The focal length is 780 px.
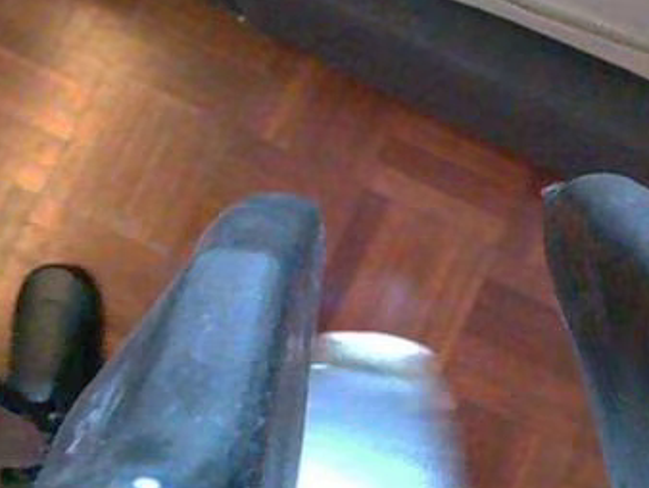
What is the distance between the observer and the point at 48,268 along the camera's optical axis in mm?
709

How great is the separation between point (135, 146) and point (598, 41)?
0.458 metres

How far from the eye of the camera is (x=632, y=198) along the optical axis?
82 mm

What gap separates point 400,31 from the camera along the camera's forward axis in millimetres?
448

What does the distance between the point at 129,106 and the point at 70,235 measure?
0.125m

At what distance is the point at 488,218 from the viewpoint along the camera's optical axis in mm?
692

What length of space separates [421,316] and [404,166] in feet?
0.445

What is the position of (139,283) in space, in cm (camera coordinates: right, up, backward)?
(-16.0, -3.3, -71.1)

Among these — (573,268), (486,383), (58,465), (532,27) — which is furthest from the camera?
(486,383)

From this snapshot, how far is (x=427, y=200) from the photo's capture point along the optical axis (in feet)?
2.279

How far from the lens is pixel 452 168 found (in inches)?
27.24

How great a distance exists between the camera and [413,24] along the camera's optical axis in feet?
1.437

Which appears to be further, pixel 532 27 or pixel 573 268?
pixel 532 27

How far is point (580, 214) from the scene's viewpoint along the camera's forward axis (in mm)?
88

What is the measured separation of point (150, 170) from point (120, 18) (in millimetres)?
140

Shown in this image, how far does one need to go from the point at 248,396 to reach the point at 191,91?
0.668m

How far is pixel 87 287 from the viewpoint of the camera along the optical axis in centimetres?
70.8

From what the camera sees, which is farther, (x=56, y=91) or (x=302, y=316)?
(x=56, y=91)

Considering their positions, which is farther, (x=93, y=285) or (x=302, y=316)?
(x=93, y=285)

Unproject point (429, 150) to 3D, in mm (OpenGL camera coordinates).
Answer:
(96, 85, -692)

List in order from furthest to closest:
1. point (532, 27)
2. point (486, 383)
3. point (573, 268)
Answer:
point (486, 383) → point (532, 27) → point (573, 268)

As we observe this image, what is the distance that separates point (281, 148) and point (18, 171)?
0.233 metres

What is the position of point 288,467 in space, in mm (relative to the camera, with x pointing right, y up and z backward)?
(-3, -20, -71)
